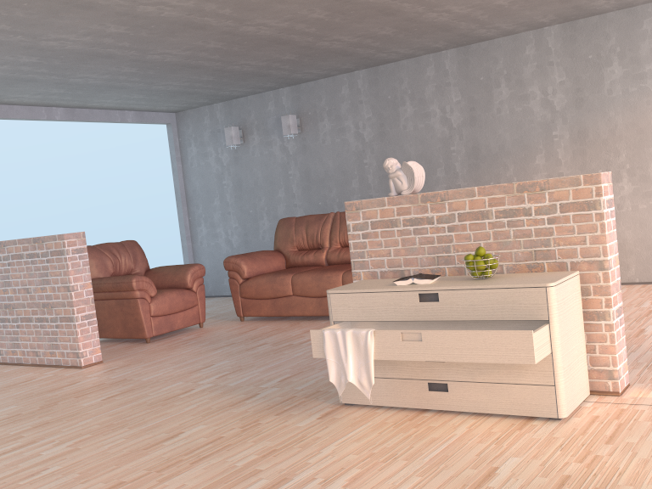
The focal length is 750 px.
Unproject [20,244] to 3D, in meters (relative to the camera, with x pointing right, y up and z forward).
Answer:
(-2.48, 0.00, 6.06)

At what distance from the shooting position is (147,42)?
5891 millimetres

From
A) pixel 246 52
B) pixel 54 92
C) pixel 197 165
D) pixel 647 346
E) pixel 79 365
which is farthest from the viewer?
pixel 197 165

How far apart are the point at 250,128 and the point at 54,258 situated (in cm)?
394

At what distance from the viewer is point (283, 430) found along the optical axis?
11.8 ft

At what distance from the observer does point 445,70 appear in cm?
778

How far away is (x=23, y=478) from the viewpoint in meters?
3.30

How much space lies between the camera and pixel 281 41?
21.1 ft

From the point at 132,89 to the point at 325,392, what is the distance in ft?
15.8

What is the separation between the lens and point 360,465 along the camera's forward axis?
301 centimetres

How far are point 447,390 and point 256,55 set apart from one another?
168 inches

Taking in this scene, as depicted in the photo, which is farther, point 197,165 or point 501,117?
point 197,165

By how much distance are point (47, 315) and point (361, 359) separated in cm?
340

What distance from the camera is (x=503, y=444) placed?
308 cm

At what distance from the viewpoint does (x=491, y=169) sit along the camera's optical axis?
7622mm

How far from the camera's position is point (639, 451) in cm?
285

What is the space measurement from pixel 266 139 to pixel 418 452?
21.3ft

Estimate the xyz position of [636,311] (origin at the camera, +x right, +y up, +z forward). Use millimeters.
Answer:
(2316, -499, 5666)

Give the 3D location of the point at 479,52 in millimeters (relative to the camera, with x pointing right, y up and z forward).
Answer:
(1522, 1910, 7565)

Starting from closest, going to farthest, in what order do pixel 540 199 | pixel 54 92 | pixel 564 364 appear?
pixel 564 364 → pixel 540 199 → pixel 54 92

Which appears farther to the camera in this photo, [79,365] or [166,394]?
[79,365]

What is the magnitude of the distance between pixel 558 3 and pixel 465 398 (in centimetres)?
406
